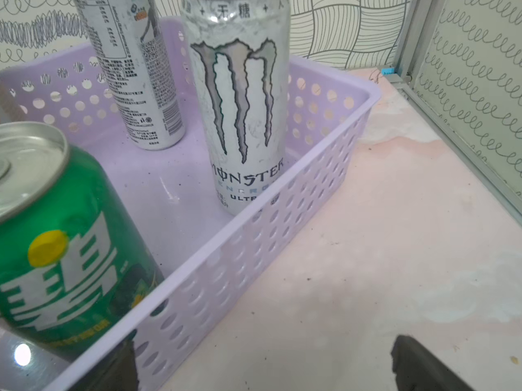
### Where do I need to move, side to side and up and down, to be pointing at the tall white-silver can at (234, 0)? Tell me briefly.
1 cm left and 11 cm up.

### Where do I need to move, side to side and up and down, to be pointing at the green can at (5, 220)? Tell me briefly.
8 cm left and 4 cm up.

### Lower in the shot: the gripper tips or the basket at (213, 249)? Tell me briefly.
In the shot, the gripper tips appear lower than the basket at (213, 249).

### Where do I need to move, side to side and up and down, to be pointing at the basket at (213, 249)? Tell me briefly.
2 cm left and 2 cm up.

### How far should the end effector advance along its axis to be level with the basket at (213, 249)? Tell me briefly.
About 3 cm along the axis.

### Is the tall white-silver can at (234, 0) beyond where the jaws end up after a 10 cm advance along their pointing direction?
no

